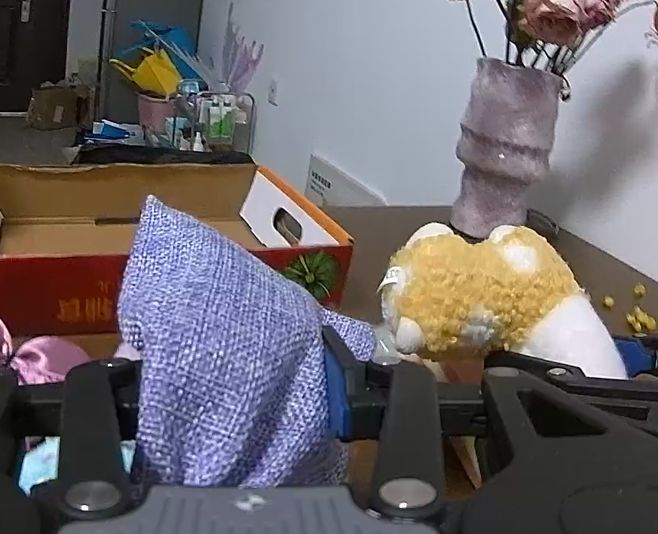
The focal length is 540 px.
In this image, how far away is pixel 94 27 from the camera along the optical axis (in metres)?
3.983

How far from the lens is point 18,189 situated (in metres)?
0.504

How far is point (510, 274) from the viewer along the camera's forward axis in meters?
0.233

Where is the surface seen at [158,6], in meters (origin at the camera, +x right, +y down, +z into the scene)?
(-0.924, -1.447, 2.643)

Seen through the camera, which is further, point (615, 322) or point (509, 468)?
point (615, 322)

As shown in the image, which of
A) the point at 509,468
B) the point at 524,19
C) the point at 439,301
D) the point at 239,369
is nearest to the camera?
the point at 509,468

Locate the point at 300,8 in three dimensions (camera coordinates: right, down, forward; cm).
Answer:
(-7.8, -87.6, 169.0)

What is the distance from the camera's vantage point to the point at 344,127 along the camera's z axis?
1518 millimetres

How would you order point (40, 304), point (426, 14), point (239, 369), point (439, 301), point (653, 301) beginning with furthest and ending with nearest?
1. point (426, 14)
2. point (653, 301)
3. point (40, 304)
4. point (439, 301)
5. point (239, 369)

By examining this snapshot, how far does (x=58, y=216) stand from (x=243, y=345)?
512 millimetres

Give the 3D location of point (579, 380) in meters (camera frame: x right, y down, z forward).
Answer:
(0.096, 0.045, 0.188)

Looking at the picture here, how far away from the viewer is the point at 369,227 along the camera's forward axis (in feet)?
2.293

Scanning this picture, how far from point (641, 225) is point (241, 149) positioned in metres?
1.743

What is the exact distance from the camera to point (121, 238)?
54.2cm

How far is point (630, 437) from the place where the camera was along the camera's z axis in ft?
0.240

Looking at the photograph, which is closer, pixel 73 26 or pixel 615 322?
pixel 615 322

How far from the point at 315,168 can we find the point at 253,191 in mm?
1045

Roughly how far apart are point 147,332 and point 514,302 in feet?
0.561

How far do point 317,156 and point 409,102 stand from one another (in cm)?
49.5

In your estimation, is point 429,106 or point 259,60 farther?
point 259,60

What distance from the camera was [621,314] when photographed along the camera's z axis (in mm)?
578

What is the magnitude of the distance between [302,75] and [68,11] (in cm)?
332.4

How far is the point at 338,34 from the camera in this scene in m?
1.492
